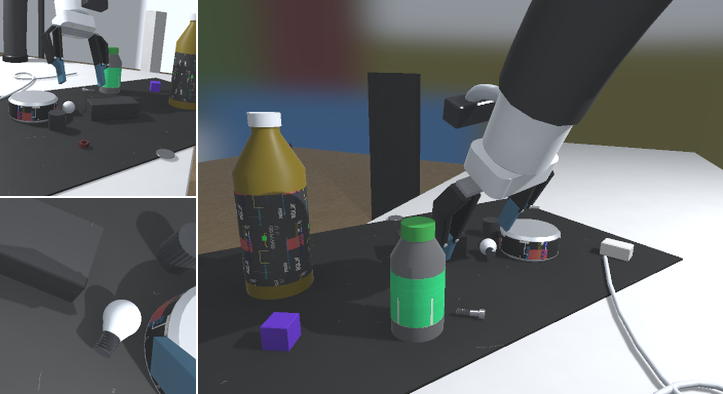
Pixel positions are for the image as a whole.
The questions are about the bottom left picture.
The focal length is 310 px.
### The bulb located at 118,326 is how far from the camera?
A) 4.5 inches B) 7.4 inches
B

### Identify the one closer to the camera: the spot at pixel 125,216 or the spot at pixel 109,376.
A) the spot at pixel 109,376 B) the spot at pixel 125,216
A

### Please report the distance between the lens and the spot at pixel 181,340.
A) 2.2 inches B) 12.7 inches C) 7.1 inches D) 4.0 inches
C

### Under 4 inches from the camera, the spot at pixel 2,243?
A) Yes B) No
B

